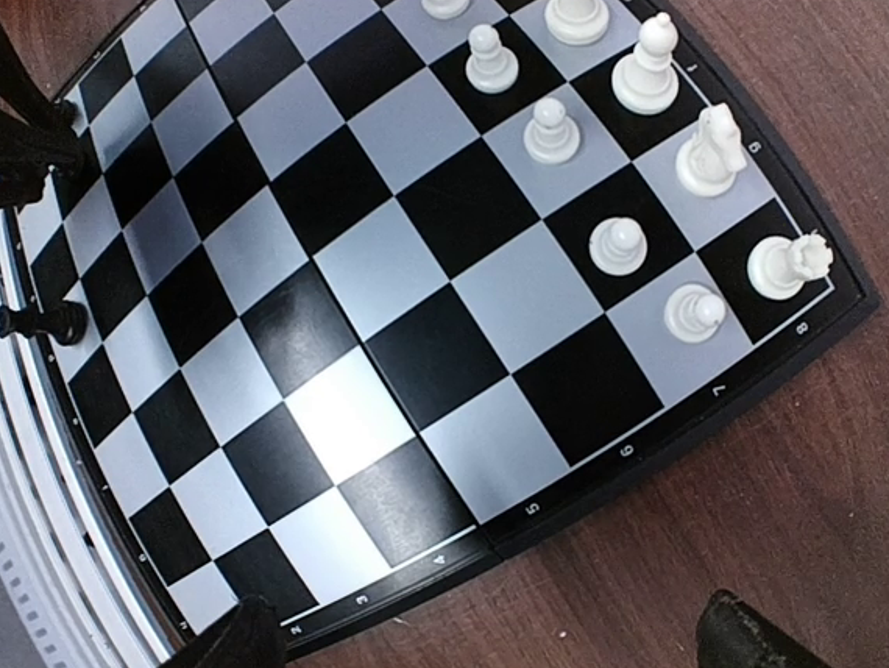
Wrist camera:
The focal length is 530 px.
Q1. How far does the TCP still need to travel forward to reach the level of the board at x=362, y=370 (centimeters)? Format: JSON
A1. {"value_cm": 7.6}

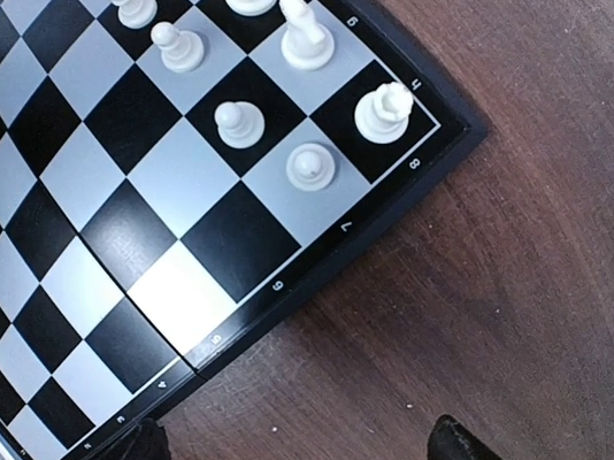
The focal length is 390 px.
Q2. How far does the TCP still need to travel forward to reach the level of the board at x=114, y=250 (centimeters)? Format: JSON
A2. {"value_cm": 6.3}

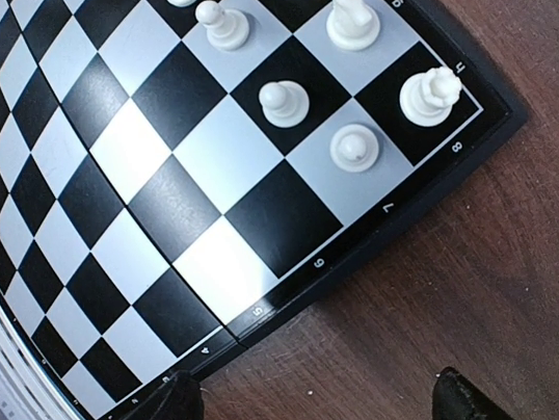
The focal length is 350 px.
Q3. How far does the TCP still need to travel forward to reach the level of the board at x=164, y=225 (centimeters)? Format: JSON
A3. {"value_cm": 5.5}

